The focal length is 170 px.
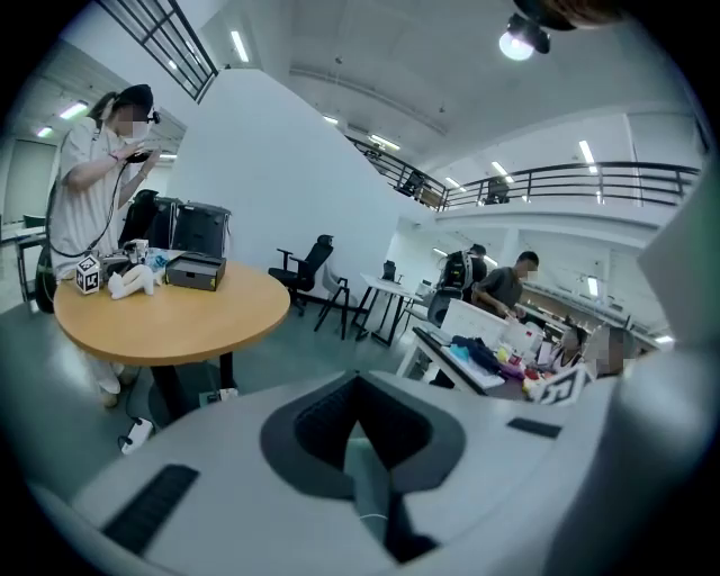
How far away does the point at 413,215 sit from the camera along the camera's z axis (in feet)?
14.64

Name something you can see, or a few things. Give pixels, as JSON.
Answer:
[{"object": "pale handle shaft", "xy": [369, 495]}]

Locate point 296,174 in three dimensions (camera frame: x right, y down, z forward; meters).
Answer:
(-0.871, -1.551, 1.986)

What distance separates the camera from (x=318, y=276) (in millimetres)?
2547

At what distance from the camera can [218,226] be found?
4.902 feet

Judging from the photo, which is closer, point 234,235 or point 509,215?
point 234,235

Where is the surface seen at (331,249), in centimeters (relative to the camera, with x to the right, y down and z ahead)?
(-37.0, -50.1, 211.8)

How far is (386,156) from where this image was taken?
368.0 centimetres

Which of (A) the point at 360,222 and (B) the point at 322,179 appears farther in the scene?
(A) the point at 360,222

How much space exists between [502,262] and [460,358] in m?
2.74

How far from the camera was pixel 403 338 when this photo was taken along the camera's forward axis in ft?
8.14

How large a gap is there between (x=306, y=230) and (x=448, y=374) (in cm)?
231.2

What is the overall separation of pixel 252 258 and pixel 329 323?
139.2cm

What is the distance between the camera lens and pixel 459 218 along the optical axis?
3.69 metres

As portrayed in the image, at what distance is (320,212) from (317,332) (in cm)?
163.7

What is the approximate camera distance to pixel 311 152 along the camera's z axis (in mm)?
1937

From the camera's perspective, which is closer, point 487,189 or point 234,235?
point 234,235

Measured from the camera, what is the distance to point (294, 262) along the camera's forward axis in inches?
90.68
